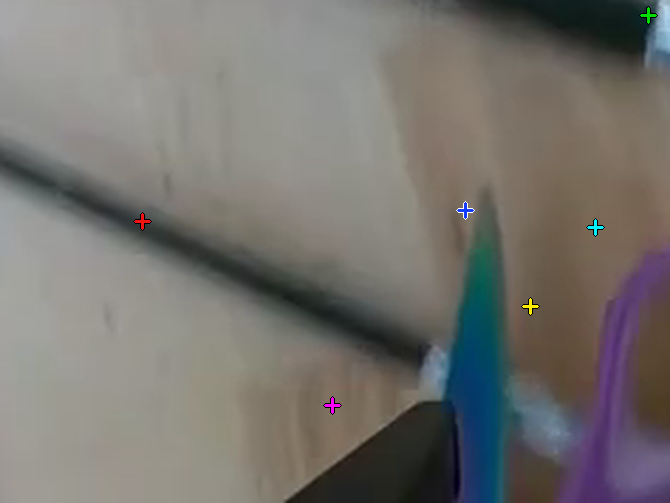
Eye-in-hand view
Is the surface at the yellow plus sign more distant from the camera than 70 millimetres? Yes
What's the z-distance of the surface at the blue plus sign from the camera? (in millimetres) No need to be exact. 153 millimetres.
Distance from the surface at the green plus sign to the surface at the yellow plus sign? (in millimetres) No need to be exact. About 51 millimetres, straight-line.
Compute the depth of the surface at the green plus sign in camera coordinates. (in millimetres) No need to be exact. Maybe 134 millimetres.
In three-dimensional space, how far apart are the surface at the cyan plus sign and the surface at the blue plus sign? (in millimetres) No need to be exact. They're about 22 millimetres apart.
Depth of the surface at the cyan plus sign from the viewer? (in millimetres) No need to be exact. 147 millimetres from the camera.
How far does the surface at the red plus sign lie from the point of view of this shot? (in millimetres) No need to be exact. 161 millimetres or so.
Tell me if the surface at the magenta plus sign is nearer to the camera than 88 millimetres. No
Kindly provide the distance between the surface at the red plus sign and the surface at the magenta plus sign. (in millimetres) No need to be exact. Looks like 44 millimetres.
